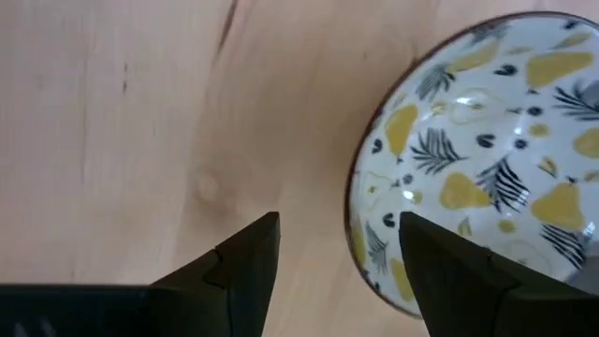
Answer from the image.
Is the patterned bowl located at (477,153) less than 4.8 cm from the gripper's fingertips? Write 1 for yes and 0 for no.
0

